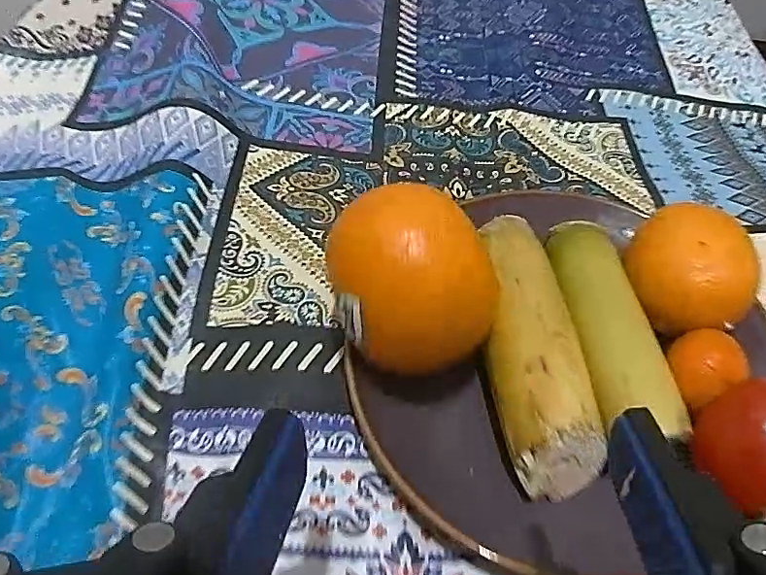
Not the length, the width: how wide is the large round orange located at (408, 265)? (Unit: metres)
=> 0.053
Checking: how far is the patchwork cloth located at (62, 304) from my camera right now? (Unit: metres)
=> 0.217
